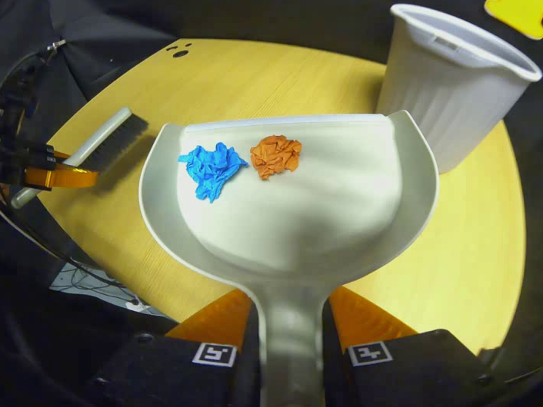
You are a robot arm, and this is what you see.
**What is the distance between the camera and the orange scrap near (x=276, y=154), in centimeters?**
approximately 18.3 centimeters

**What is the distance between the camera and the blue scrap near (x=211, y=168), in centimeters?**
approximately 18.3 centimeters

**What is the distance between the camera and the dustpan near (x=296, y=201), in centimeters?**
approximately 17.1 centimeters

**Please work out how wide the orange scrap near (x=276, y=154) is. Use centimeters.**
approximately 4.0 centimeters

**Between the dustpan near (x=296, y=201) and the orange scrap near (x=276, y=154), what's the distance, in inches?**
approximately 1.7 inches

